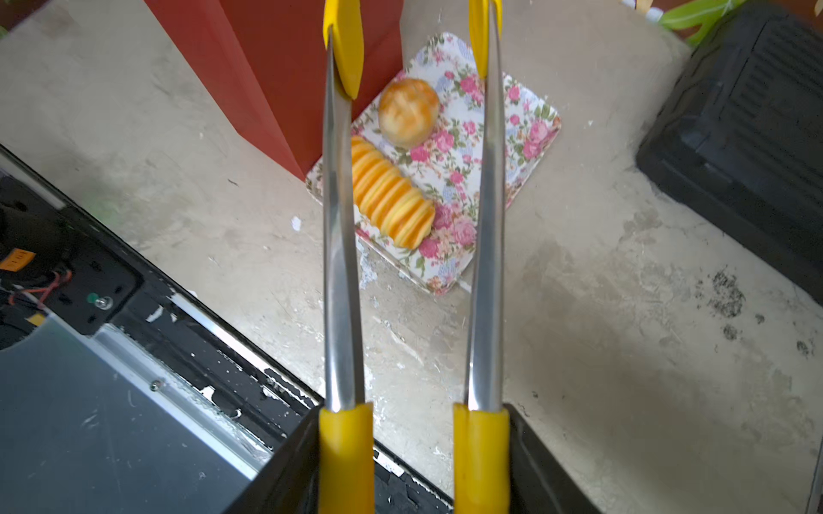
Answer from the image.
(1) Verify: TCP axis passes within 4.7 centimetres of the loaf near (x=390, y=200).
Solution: yes
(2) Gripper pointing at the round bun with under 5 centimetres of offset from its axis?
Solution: no
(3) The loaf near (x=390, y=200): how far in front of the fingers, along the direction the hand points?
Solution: approx. 24.6 centimetres
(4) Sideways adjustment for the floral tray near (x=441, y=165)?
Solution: right 3.9 centimetres
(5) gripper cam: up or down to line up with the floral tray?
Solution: up
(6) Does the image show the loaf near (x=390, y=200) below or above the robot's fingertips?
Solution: above
